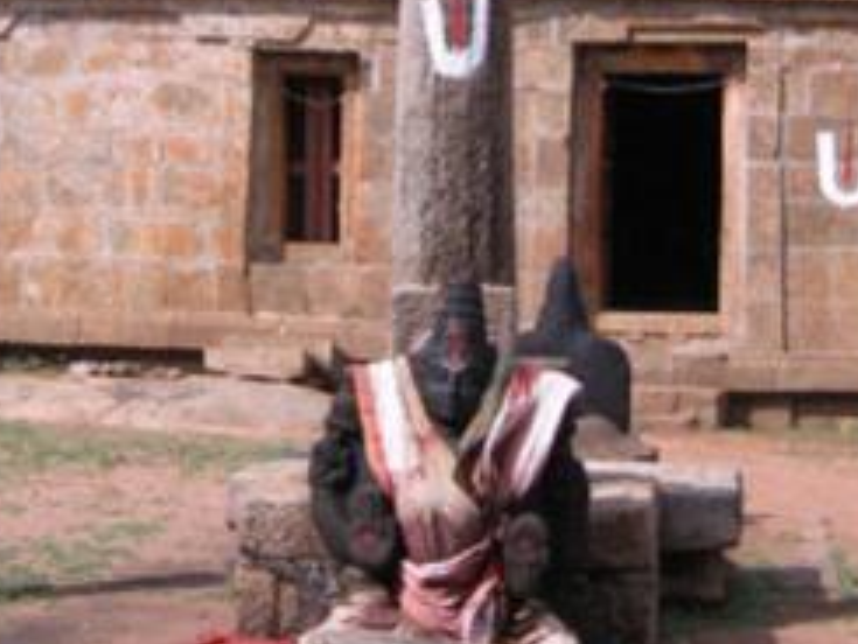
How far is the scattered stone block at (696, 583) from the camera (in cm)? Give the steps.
Edges: (660, 577), (732, 577)
True span: about 24.4 cm
Span in pixels = 732 - 660 = 72 px
Focal length: about 2360 px
Depth = focal length * true span / span in pixels = 2360 * 24.4 / 72 = 799.8 cm
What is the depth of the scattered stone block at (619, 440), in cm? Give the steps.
Edges: (573, 442), (657, 448)
True span: about 36.5 cm
Span in pixels = sqrt((657 - 573)^2 + (448 - 442)^2) = 84 px
Depth = focal length * true span / span in pixels = 2360 * 36.5 / 84 = 1025.5 cm
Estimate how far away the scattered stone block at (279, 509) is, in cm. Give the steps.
Edges: (273, 459), (273, 561)
True span: about 31.0 cm
Span in pixels = 561 - 459 = 102 px
Depth = focal length * true span / span in pixels = 2360 * 31.0 / 102 = 717.3 cm
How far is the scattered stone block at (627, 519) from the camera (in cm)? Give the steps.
Edges: (623, 479), (623, 569)
True span: about 27.3 cm
Span in pixels = 569 - 479 = 90 px
Depth = focal length * true span / span in pixels = 2360 * 27.3 / 90 = 715.9 cm
